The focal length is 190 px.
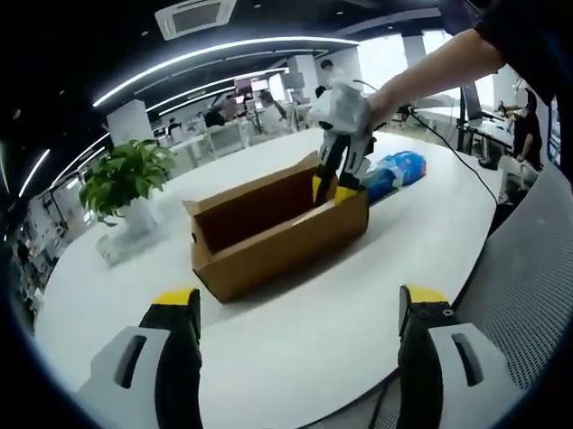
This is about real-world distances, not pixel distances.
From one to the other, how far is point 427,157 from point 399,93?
45.6cm

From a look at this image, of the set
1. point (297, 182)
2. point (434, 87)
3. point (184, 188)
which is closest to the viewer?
point (434, 87)

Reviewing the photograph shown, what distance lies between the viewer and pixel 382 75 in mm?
3792

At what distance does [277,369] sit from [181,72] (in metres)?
5.891

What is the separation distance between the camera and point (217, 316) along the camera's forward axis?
255mm

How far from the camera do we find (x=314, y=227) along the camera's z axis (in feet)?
0.898

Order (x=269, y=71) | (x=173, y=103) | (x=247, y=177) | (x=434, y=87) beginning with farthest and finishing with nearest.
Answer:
(x=269, y=71) > (x=173, y=103) > (x=247, y=177) > (x=434, y=87)

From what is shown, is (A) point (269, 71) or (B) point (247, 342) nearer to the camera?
(B) point (247, 342)

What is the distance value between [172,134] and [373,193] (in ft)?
18.853

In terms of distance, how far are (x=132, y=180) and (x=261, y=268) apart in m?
0.448

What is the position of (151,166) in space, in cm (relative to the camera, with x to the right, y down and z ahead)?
(-44.2, -15.0, 49.6)

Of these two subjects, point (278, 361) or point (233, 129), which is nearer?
point (278, 361)

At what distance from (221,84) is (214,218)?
6.537m

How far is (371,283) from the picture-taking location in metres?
0.247

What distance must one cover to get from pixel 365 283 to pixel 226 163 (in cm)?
86.4

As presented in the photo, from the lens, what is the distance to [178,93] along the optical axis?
4490 millimetres

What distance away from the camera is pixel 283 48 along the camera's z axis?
4.060 metres

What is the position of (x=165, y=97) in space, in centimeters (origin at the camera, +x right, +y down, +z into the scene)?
(-391.6, -363.9, 435.7)

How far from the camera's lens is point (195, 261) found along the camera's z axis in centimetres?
24.0

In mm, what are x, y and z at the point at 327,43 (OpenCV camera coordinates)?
(1194, -5239, 4029)

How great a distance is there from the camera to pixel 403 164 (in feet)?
1.359

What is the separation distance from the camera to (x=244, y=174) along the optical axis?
2.362 ft

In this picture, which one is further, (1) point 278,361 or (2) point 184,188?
(2) point 184,188
